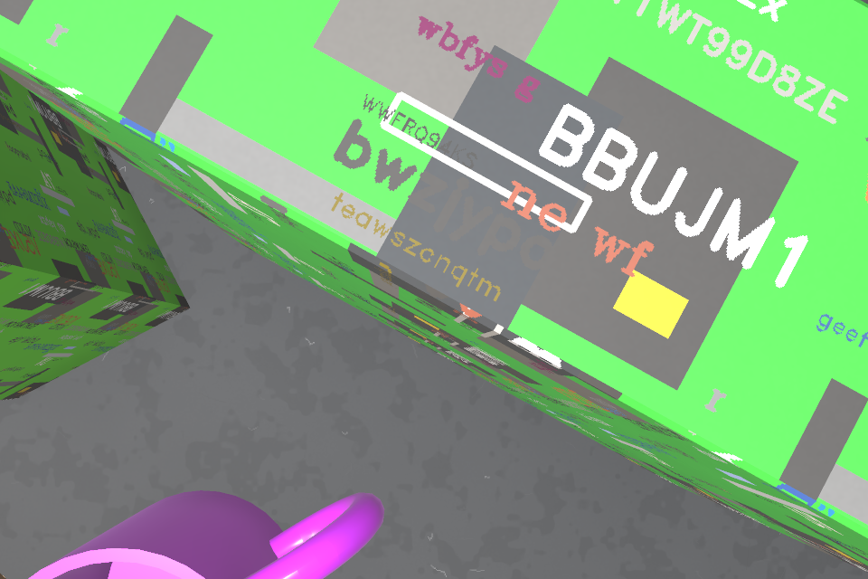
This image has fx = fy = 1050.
In this picture, how far from the camera is the mug at <222, 541> in millimetres? No need to be exact. Leave out the unit.
Answer:
278
For this photo, is the surface at <272, 542> or the surface at <535, 118> closer to the camera?
Answer:
surface at <535, 118>
Please report the distance between the lens and the surface at <56, 117>. Report lengths in millimetres. No need to be exact. Leave out the unit.
Answer:
293
Tell me the depth offset from the surface at <363, 23> to the surface at <96, 201>. Report lengths in millimetres. No need to be exact. Leave out the unit.
Answer:
171
